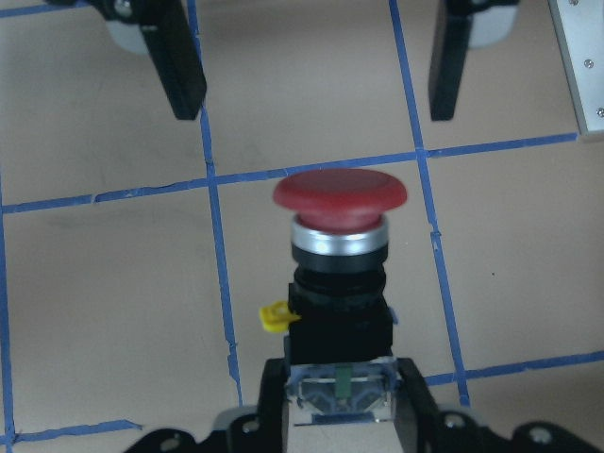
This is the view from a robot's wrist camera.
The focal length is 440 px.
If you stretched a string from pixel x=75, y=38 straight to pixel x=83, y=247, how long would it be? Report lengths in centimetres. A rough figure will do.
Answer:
24 cm
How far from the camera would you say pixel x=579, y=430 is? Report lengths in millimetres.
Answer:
470 mm
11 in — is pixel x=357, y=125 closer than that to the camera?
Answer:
nope
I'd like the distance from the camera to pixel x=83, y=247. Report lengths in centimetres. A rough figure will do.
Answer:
48 cm
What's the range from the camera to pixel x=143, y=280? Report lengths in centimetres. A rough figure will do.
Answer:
48 cm
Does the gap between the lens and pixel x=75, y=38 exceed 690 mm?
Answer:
nope
